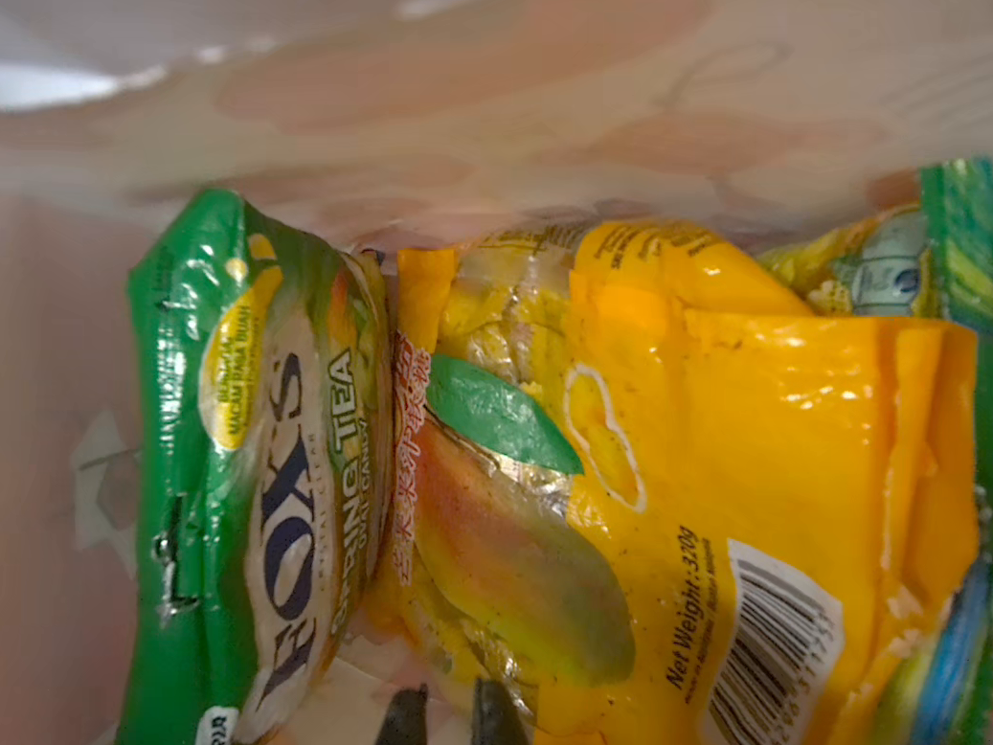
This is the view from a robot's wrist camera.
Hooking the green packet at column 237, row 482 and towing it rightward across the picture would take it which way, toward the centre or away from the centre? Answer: toward the centre
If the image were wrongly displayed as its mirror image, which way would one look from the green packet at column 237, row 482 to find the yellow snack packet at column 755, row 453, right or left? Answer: left
